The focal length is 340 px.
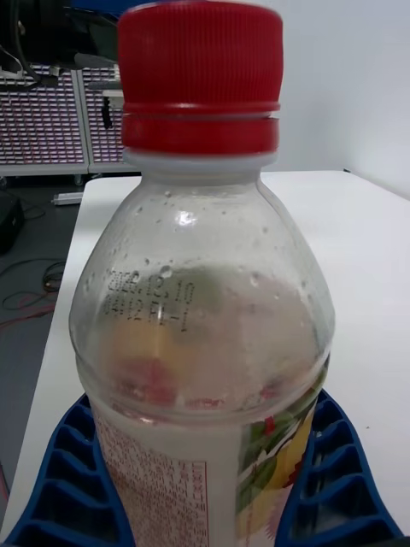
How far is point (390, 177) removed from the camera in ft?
2.241

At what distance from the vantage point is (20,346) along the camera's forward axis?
143.1 cm

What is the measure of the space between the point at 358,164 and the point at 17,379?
53.53 inches

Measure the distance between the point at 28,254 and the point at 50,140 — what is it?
137.7 centimetres

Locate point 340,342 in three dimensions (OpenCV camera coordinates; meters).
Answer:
(0.123, 0.058, 0.295)

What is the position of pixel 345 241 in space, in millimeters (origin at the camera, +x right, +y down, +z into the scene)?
(202, -48, 469)

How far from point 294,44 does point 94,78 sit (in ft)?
7.702

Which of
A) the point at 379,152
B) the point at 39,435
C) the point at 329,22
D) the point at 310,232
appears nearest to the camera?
the point at 39,435

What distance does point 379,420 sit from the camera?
229 mm

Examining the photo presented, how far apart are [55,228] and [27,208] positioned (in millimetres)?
495

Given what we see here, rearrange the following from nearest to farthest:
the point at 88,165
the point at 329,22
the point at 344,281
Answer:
the point at 344,281 → the point at 329,22 → the point at 88,165

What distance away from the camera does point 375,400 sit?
0.798 feet

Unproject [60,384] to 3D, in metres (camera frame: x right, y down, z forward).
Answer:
(-0.105, 0.080, 0.247)

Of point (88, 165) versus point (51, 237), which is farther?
point (88, 165)

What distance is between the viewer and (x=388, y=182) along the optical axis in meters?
0.692

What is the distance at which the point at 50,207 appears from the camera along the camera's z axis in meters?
2.743

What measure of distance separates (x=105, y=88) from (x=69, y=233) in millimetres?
1261

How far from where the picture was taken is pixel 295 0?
961 millimetres

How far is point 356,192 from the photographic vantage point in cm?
66.2

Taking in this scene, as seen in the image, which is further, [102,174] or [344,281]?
[102,174]

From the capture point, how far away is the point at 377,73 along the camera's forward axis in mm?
689

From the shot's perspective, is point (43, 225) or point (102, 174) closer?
point (43, 225)

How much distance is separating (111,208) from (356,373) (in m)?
0.428
